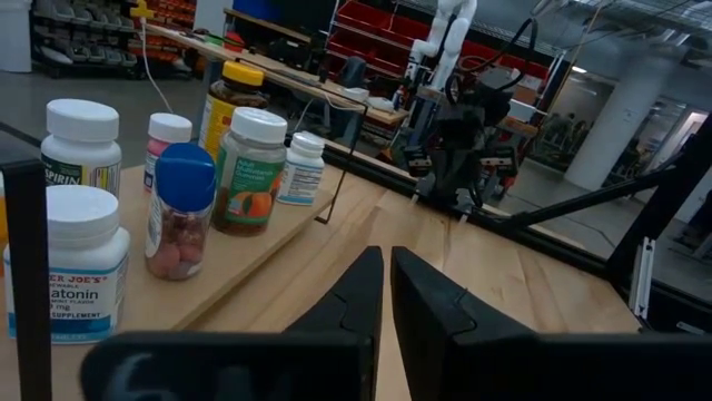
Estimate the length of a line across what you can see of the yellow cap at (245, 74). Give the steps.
Actual span ≈ 4.7 cm
Edge pixels: (224, 67), (263, 80)
Span in the image = sqrt((263 - 224)^2 + (80 - 67)^2) = 41 px
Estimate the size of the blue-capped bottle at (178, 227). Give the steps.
Actual span ≈ 10.3 cm
Edge pixels: (171, 278), (190, 144)
Span in the image = sqrt((190 - 171)^2 + (278 - 144)^2) = 135 px
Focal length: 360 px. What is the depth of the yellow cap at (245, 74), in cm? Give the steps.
Depth = focal length * actual span / span in the image = 360 * 4.7 / 41 = 41.3 cm
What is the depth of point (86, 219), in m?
0.179
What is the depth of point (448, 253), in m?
0.582
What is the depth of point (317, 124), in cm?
315.3
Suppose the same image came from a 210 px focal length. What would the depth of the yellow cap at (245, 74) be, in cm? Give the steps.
Depth = focal length * actual span / span in the image = 210 * 4.7 / 41 = 24.1 cm
